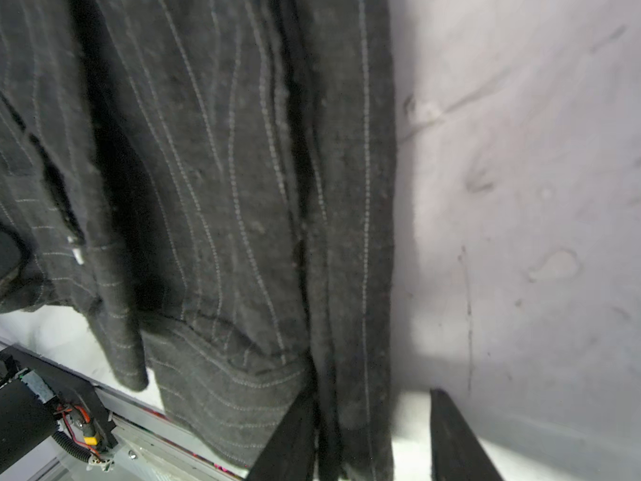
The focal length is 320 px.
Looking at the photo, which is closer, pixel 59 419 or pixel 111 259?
pixel 111 259

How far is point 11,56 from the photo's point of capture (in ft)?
0.318

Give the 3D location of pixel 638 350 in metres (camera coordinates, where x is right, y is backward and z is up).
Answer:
(0.064, -0.056, -0.021)

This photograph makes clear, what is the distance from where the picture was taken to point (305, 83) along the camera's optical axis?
6.4 cm

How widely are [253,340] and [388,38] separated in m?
0.083

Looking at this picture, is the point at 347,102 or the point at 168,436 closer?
the point at 347,102

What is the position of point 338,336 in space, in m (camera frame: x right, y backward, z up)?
(0.005, -0.083, -0.023)

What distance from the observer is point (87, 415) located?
31.3cm

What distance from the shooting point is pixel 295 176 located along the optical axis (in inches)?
2.82

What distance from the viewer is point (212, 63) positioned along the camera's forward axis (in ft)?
0.225

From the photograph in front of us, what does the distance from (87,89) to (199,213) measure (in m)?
0.038

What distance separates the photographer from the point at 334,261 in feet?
0.249

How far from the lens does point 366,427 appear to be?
0.296ft

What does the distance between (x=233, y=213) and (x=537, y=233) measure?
0.067 meters

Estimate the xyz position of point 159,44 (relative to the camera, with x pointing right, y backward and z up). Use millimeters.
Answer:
(-33, -72, 39)

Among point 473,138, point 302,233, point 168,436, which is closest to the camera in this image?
point 473,138

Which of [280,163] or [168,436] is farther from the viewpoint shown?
[168,436]

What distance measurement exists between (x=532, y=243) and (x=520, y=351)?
0.089ft

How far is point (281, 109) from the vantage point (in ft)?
0.214

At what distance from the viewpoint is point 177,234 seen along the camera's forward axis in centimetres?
10.3

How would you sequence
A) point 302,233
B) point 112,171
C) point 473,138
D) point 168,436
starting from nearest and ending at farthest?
point 473,138 → point 302,233 → point 112,171 → point 168,436

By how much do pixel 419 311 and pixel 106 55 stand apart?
0.315ft

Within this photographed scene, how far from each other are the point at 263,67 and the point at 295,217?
3.0cm
